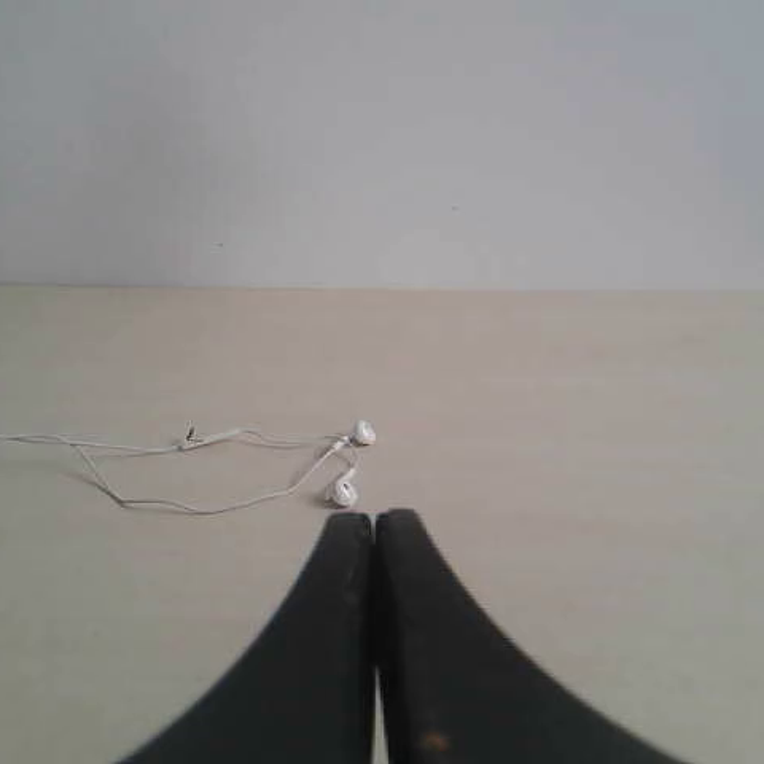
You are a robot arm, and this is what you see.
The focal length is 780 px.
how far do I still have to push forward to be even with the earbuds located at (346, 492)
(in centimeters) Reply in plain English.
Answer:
Along the tool axis, the earbuds located at (346, 492) sit beyond the tool tip by 29.8 centimeters.
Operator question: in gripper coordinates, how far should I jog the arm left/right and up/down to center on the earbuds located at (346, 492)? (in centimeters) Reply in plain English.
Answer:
To line the gripper up with the earbuds located at (346, 492) in its own frame, it should move 0.7 centimeters to the left and 16.3 centimeters down.
